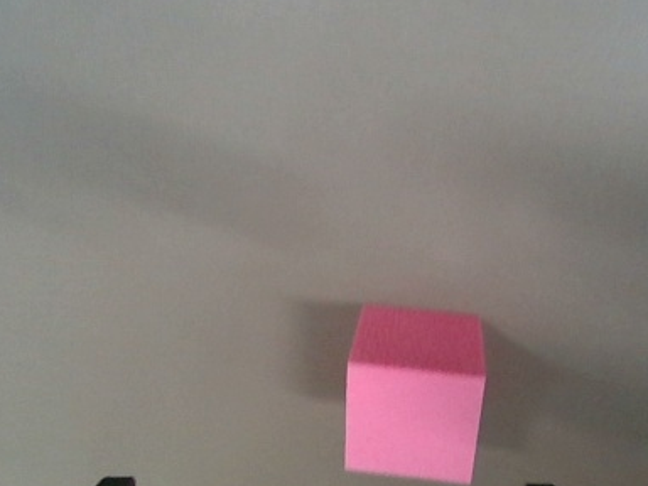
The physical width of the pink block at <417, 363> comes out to 59 millimetres.
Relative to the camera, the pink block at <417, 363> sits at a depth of 291 millimetres.
